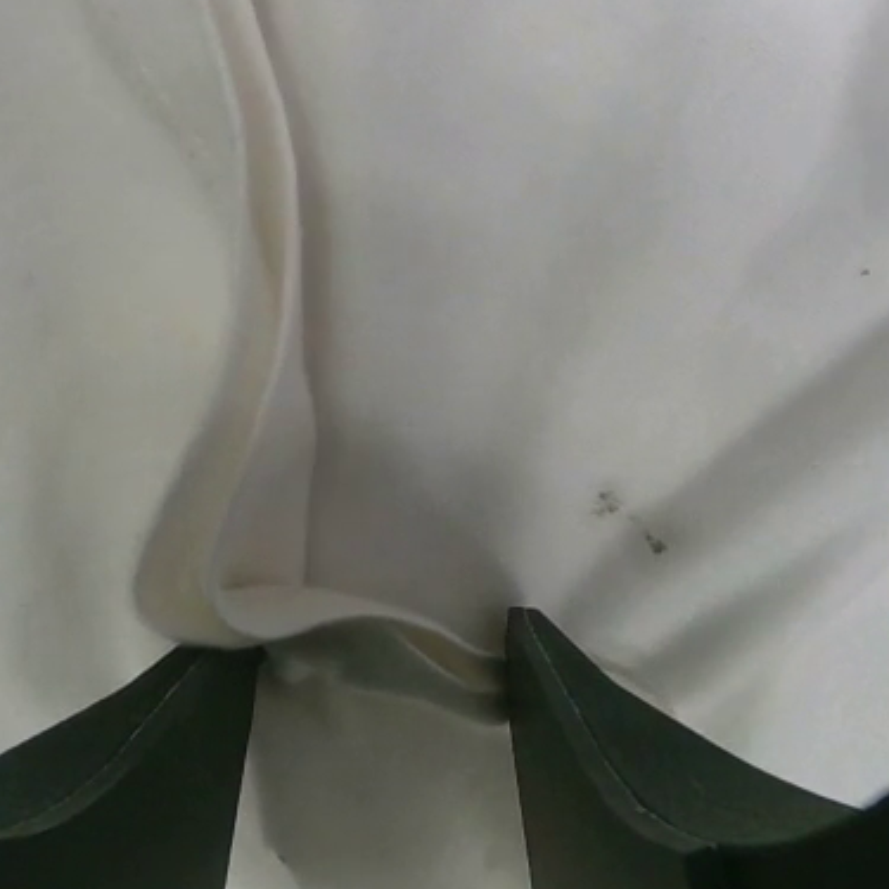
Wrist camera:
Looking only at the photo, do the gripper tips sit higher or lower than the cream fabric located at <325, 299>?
lower
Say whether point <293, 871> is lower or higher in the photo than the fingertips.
lower
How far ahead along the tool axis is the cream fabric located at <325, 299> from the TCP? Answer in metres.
about 0.021m
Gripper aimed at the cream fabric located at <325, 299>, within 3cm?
no
